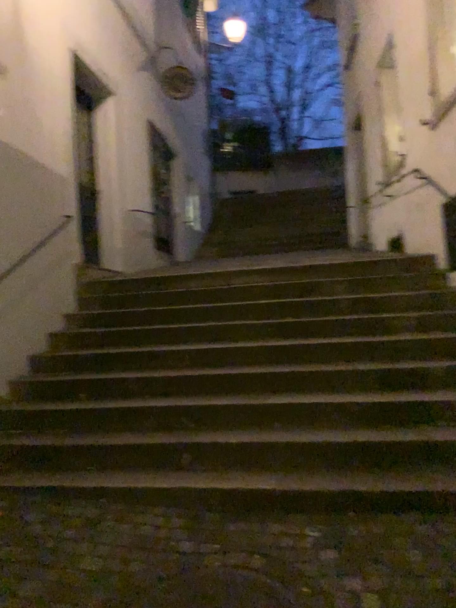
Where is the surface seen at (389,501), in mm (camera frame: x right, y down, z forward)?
(828, 1039, 2551)

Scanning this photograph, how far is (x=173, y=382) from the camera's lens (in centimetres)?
372

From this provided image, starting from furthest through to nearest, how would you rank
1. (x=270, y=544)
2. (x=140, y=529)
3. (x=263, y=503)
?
(x=263, y=503), (x=140, y=529), (x=270, y=544)

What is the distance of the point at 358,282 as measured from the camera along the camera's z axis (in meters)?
4.66

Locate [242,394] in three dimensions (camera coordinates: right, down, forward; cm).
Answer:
(11, 68, 351)

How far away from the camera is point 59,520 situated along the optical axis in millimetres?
2541

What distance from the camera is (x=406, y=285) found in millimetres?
4375

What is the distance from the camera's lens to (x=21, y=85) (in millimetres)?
4184

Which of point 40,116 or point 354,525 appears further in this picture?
point 40,116

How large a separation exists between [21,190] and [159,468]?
102 inches

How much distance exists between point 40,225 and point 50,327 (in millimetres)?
904

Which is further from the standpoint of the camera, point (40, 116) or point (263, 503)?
point (40, 116)

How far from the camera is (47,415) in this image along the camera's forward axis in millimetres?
3643

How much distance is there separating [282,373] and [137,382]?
43.0 inches

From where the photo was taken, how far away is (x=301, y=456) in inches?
115

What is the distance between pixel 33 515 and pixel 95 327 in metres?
2.20

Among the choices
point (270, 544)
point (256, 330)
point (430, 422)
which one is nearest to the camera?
point (270, 544)

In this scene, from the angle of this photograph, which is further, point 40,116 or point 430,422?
point 40,116

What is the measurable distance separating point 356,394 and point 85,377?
2055 millimetres

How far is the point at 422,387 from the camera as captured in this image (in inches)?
131

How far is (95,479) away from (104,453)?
0.93ft

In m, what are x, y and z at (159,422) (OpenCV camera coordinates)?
(-0.46, 0.86, 3.42)

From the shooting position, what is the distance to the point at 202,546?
233 centimetres
